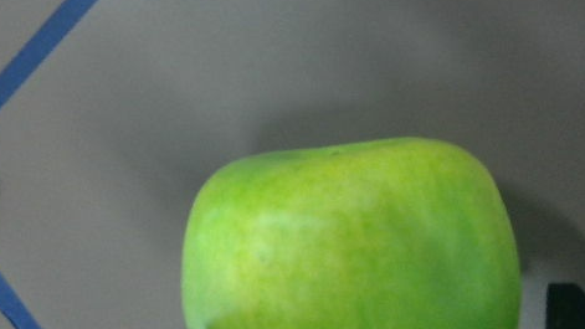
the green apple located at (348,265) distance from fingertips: 4.3cm
